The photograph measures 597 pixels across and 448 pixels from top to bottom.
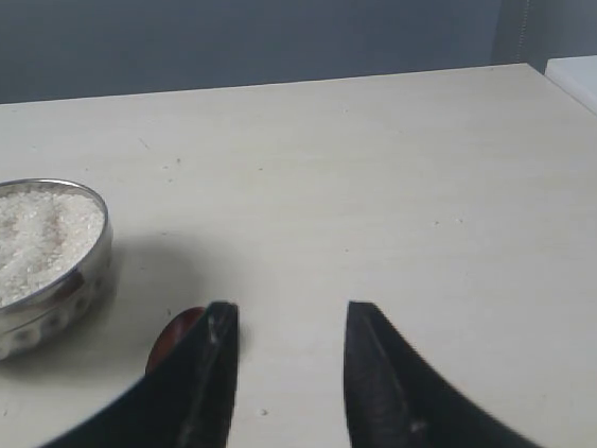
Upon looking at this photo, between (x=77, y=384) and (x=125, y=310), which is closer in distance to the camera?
(x=77, y=384)

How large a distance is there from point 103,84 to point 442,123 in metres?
0.58

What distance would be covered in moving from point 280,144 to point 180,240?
16.8cm

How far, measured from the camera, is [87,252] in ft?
1.02

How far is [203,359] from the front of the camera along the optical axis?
0.295 ft

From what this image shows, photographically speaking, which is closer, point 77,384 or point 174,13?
point 77,384

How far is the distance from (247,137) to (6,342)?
32.2cm

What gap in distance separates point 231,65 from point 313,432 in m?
0.72

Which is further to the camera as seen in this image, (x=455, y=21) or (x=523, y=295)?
(x=455, y=21)

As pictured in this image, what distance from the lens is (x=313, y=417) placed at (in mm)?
294

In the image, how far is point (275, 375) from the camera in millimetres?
316

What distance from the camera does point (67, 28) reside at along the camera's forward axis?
2.638ft

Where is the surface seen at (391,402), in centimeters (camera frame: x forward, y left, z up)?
(8.0, -1.4, -2.7)

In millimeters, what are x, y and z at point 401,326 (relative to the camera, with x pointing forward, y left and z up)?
(342, -66, -66)

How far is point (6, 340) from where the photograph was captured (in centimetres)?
29.1

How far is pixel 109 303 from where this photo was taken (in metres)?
0.37

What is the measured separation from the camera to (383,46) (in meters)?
0.92
